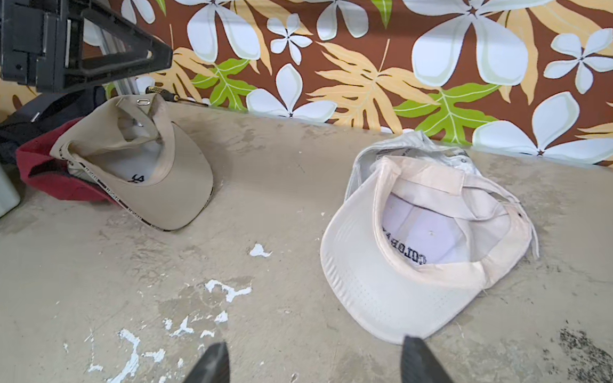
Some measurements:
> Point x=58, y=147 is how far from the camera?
About 492 mm.
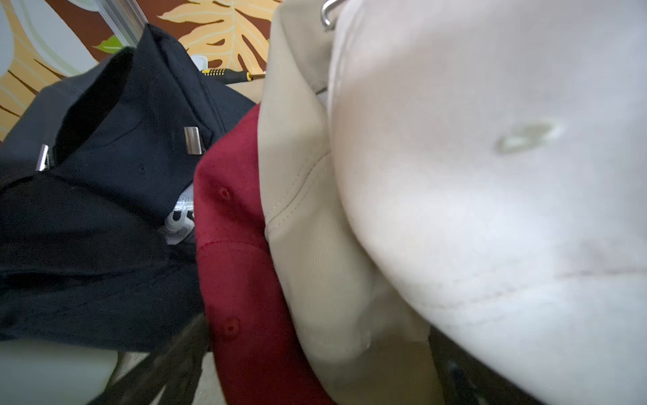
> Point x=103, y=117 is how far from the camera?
About 199 mm.
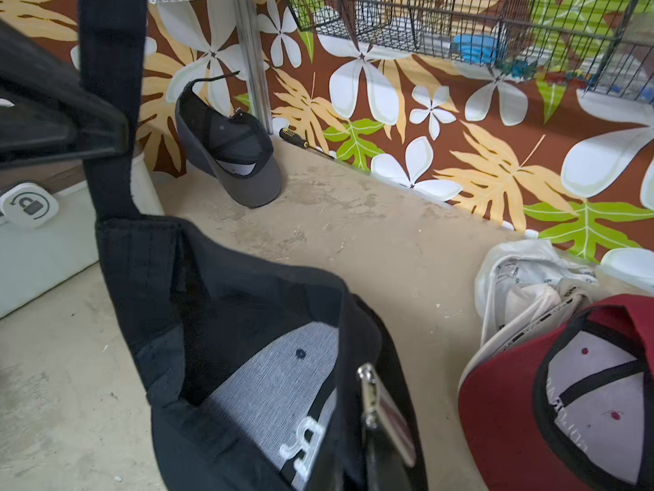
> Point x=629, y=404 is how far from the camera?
About 313 mm.
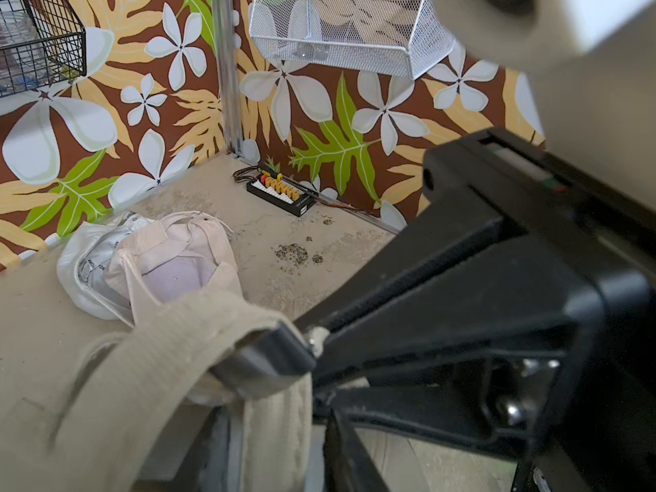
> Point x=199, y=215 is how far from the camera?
About 592 mm.
